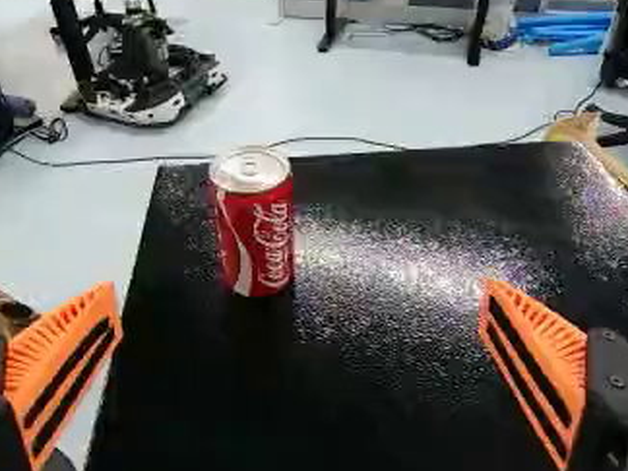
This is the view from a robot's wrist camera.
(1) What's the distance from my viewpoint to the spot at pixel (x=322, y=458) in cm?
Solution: I'd estimate 28.0 centimetres.
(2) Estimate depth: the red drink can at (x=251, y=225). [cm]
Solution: 31.3 centimetres or so.
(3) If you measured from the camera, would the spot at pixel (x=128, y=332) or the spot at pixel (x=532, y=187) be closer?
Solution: The spot at pixel (x=128, y=332) sits closer.
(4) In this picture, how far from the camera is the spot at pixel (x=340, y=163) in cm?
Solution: Maybe 49.2 centimetres.
